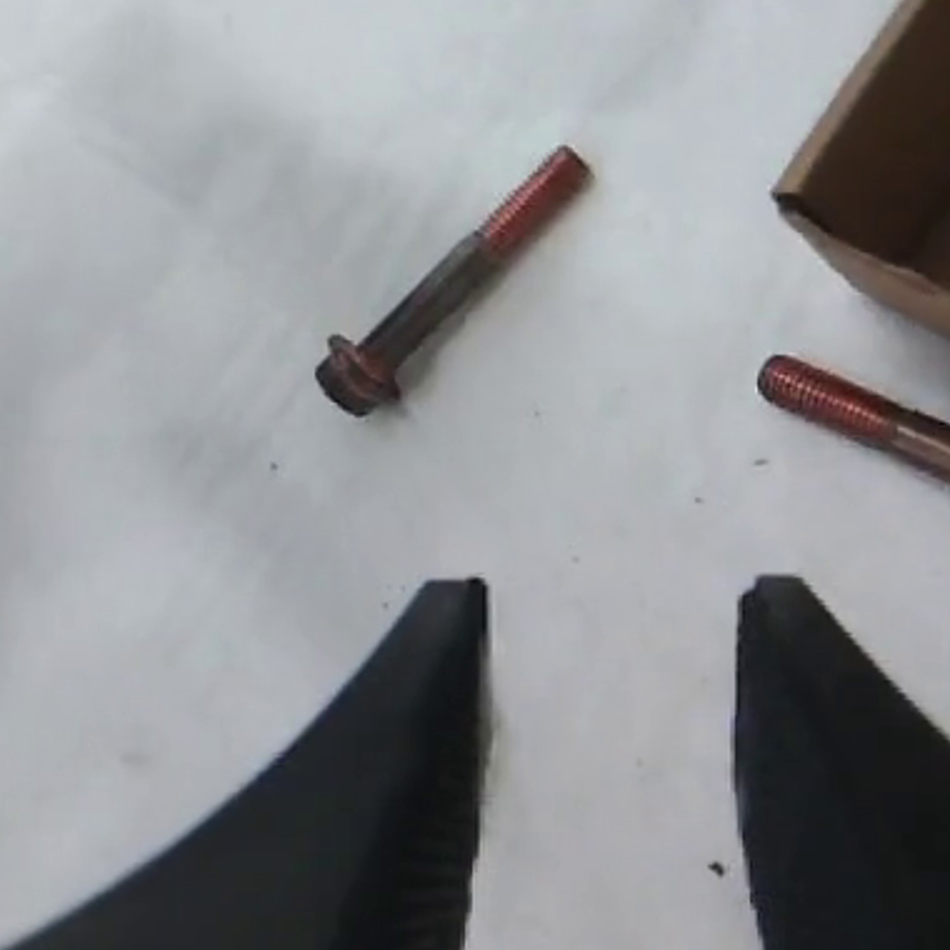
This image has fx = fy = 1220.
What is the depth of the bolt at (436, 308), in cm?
25.6
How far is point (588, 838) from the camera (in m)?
0.213
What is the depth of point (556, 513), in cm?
23.3
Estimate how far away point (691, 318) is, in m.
0.232
